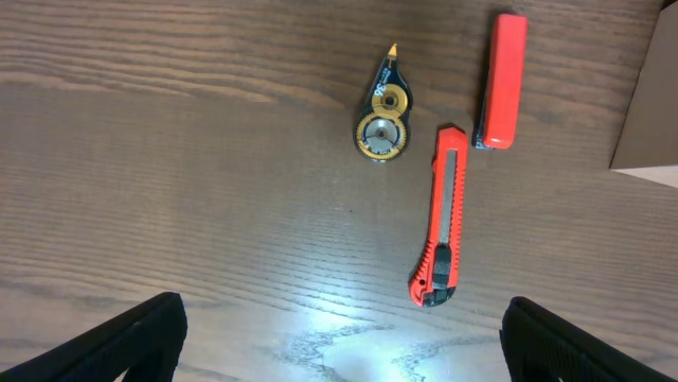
lateral correction for the orange plastic utility knife at (436, 274) - Right
the orange plastic utility knife at (436, 274) ahead of fingertips along the gripper's axis - 6.0 inches
